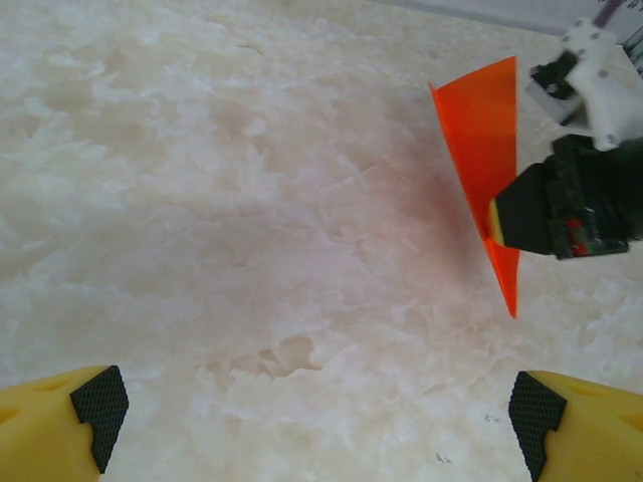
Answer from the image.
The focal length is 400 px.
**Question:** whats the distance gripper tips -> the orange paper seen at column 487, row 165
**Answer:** I estimate 11.3 inches.

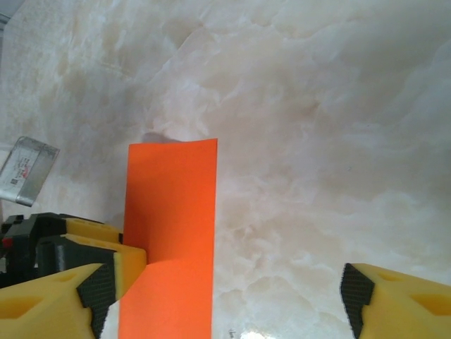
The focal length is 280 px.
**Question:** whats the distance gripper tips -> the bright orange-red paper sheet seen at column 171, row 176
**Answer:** I estimate 5.9 inches.

